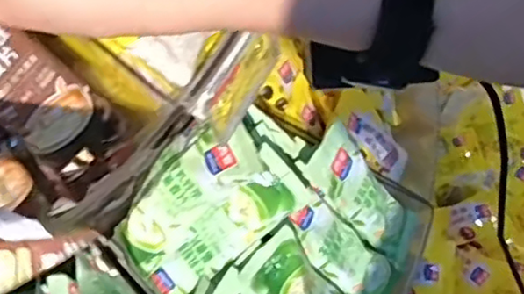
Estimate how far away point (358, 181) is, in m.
0.56
